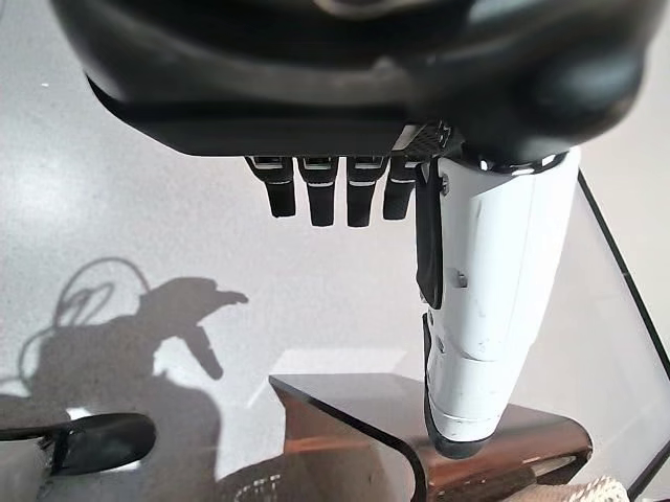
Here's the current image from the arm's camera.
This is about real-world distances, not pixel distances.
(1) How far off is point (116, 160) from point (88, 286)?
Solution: 8.5 in.
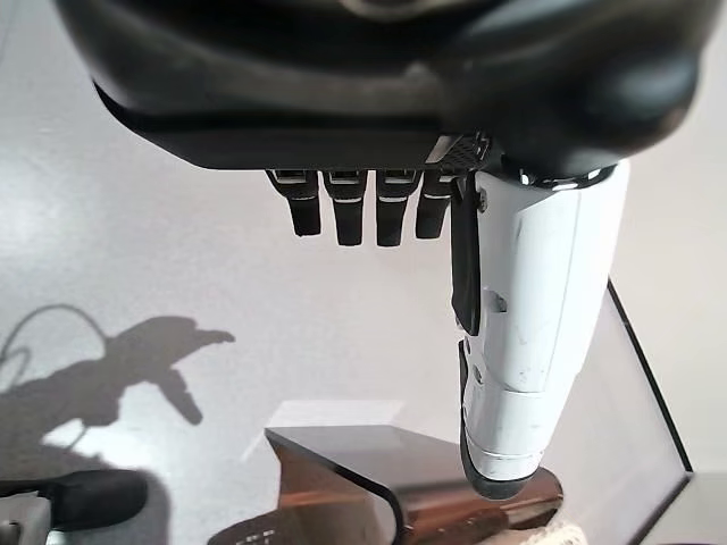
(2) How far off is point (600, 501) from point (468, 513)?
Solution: 44.5 in.
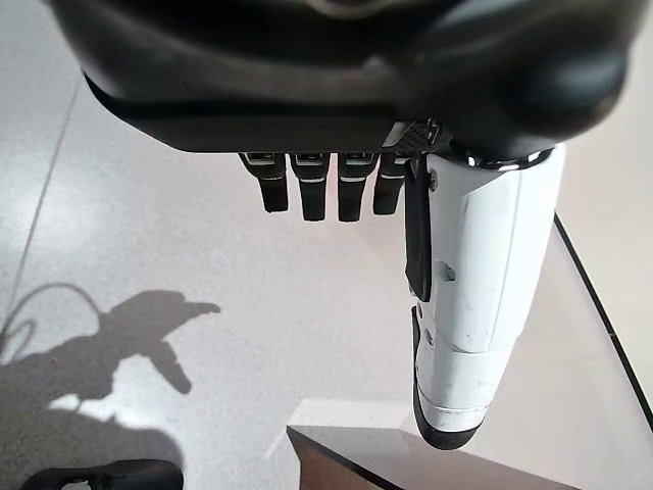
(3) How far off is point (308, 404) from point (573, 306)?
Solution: 55.0 in.
